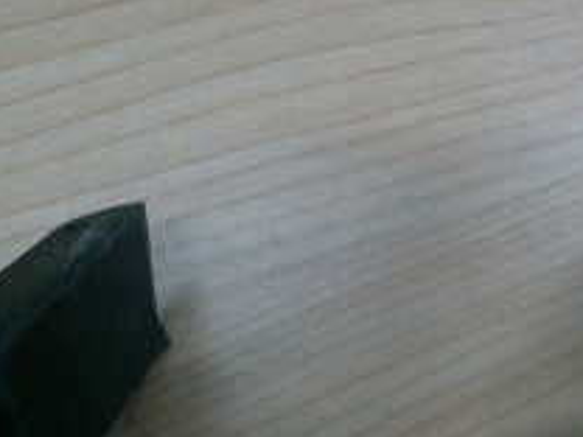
What depth would a depth sensor at the camera report for pixel (133, 23)?
A: 135 millimetres
B: 63 millimetres
A
Is it the case that pixel (542, 359) is closer to the camera than pixel (197, 147)?
A: Yes
B: No
A
Depth reading at pixel (91, 189)?
A: 32 millimetres
B: 61 millimetres
C: 16 millimetres
D: 118 millimetres
D
What's the straight distance from pixel (264, 315) over to pixel (483, 214)?
A: 43 millimetres
B: 20 millimetres
A
What's the depth to pixel (264, 315)?
A: 104 millimetres
B: 37 millimetres
C: 22 millimetres
D: 62 millimetres
A
